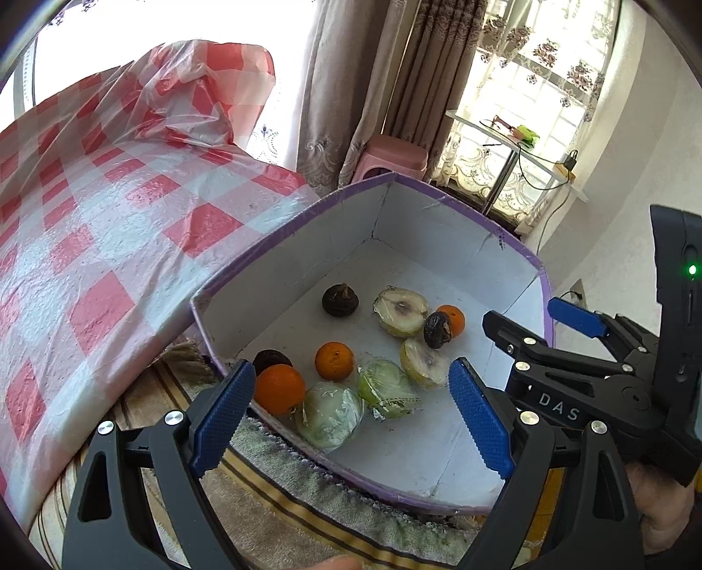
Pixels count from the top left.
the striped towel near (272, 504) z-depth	99 mm.
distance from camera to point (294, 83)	797 mm.
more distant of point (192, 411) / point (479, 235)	Point (479, 235).
